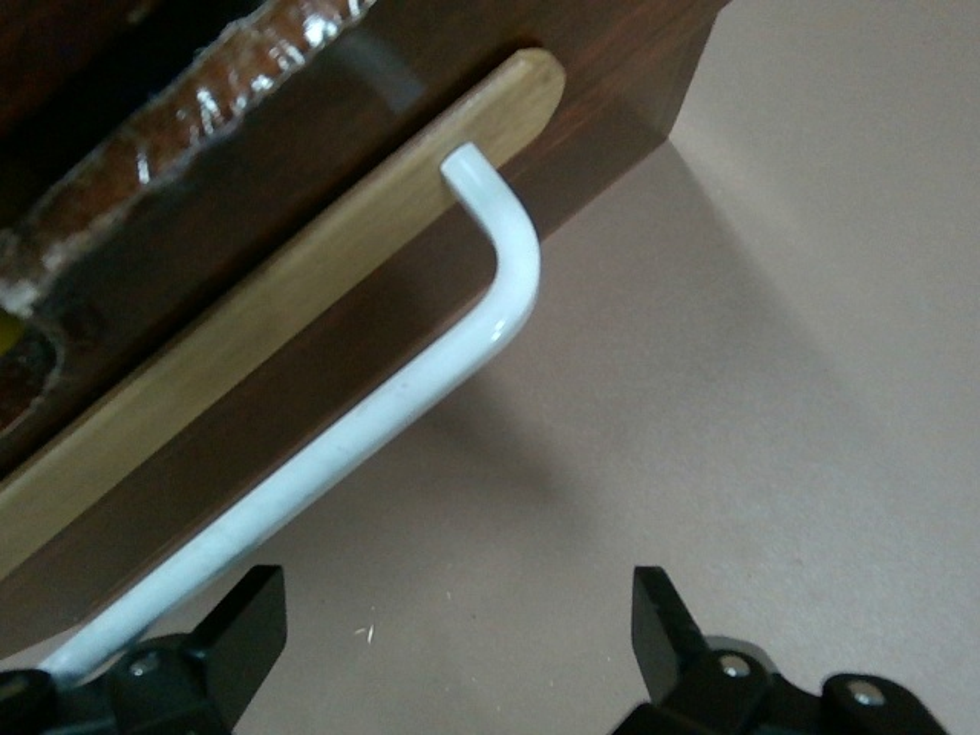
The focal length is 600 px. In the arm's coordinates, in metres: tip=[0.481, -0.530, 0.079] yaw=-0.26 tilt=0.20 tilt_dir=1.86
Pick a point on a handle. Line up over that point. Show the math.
Handle: at (495, 320)
Spot straight below the gripper: (492, 537)
Error right in the picture: about 0.019 m
Error up in the picture: about 0.066 m
Picture right, in the arm's axes = (cos(yaw), sin(yaw)) = (cos(-0.26), sin(-0.26)) = (0.966, -0.257)
Picture up, in the arm's axes = (-sin(yaw), cos(yaw)) = (0.257, 0.966)
Move = error right * picture right + error up * picture up = 0.019 * (0.966, -0.257) + 0.066 * (0.257, 0.966) = (0.035, 0.059) m
Goal = tip + move = (0.481, -0.530) + (0.035, 0.059) = (0.516, -0.471) m
Length of the move = sqrt(0.035^2 + 0.059^2) = 0.069 m
Lined up before moving (within 0.02 m)? 0.069 >= 0.02, so no
